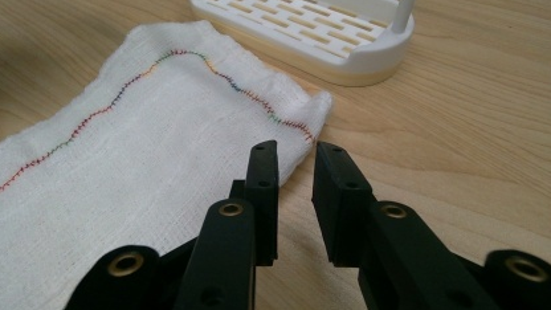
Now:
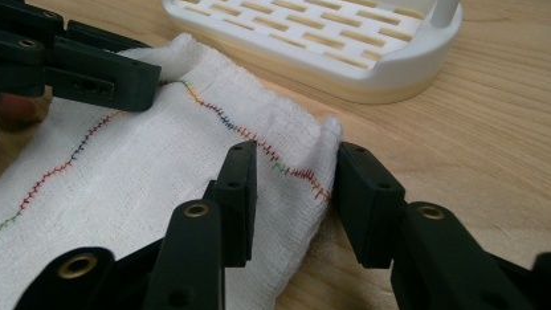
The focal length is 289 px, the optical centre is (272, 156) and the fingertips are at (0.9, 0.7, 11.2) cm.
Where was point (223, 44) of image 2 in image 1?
[235, 33]
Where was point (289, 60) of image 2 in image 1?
[287, 48]
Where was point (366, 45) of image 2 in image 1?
[346, 43]
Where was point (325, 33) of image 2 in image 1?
[316, 32]
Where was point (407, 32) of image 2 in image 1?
[375, 36]
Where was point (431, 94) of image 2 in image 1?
[390, 83]
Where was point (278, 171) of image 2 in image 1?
[272, 121]
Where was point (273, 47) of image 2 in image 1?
[276, 37]
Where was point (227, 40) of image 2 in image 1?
[239, 29]
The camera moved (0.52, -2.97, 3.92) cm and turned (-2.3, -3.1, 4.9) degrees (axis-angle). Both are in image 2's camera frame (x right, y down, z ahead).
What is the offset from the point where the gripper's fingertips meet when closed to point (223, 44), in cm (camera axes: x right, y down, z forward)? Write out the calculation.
Same point in image 1: (235, 33)
Lens distortion: small
Without the rotation = (235, 33) rotated by (2.3, 3.1, -4.9) degrees = (239, 23)
Shift in y = 23 - 44 = -21 px
Pixels from centre = 23 - 156 = -133 px
Depth = (focal length × move down - pixels from centre × move ahead) / shift = (289 × (-2.97) - (-133) × 3.92) / (-21) = (-858.33 - (-521.36)) / (-21) = -336.97 / (-21) = 16.0 cm
Right of the camera = (x - centre x) × depth / focal length = (223 - 272) × 16.0 / 289 = -2.7 cm
Down from the camera = (y - centre y) × depth / focal length = (44 - 156) × 16.0 / 289 = -6.2 cm
From the fingertips = (right, down, depth) - fingertips = (-2.7, -6.2, 16.0) - (0.9, 0.7, 11.2) = (-3.6, -6.9, 4.8) cm
Would the fingertips close on that exact spot? no
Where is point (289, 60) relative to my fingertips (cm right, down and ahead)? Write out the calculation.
Same point in image 1: (287, 48)
Lens distortion: small
Without the rotation = (287, 48) rotated by (2.3, 3.1, -4.9) degrees = (293, 33)
Shift in y = 33 - 60 = -27 px
Pixels from centre = 33 - 156 = -123 px
Depth = (focal length × move down - pixels from centre × move ahead) / shift = (289 × (-2.97) - (-123) × 3.92) / (-27) = (-858.33 - (-482.16)) / (-27) = -376.17 / (-27) = 13.9 cm
Right of the camera = (x - centre x) × depth / focal length = (289 - 272) × 13.9 / 289 = 0.8 cm
Down from the camera = (y - centre y) × depth / focal length = (60 - 156) × 13.9 / 289 = -4.6 cm
From the fingertips = (right, down, depth) - fingertips = (0.8, -4.6, 13.9) - (0.9, 0.7, 11.2) = (-0.1, -5.3, 2.7) cm
Would the fingertips close on that exact spot? no
